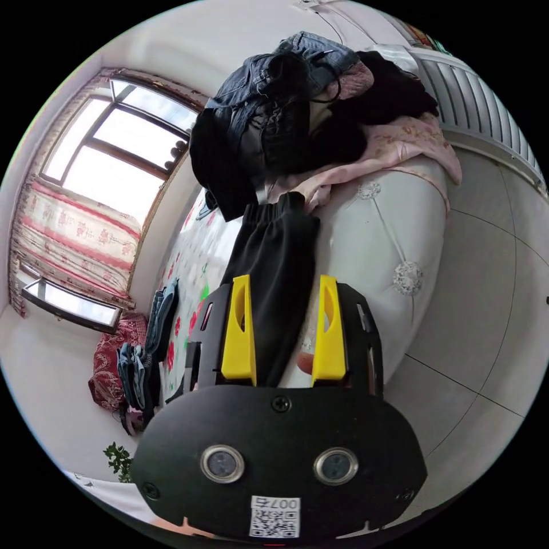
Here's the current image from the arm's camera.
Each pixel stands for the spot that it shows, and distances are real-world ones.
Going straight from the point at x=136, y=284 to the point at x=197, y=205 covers 120.5 cm.
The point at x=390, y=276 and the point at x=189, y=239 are 105.8 cm apart.
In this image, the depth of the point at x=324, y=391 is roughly 4.7 cm.
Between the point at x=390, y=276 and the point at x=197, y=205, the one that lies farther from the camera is the point at x=197, y=205.
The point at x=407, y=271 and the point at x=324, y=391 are 13.8 cm apart.
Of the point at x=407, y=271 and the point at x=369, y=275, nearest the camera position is the point at x=407, y=271.
